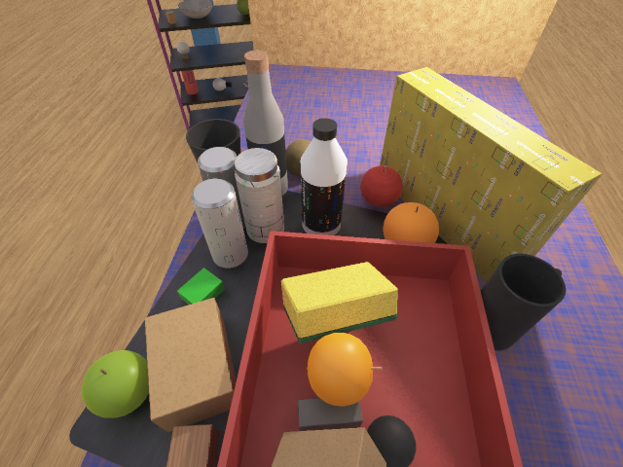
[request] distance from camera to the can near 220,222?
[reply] Around 0.44 m.
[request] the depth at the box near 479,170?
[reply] It's about 0.44 m away.
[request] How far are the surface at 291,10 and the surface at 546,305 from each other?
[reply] I'd say 0.82 m.
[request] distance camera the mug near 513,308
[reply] About 0.38 m from the camera.
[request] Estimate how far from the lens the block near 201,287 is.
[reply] 0.48 m.
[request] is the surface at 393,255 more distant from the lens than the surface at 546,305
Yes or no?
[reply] yes
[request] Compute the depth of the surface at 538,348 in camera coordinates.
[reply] 0.45 m.
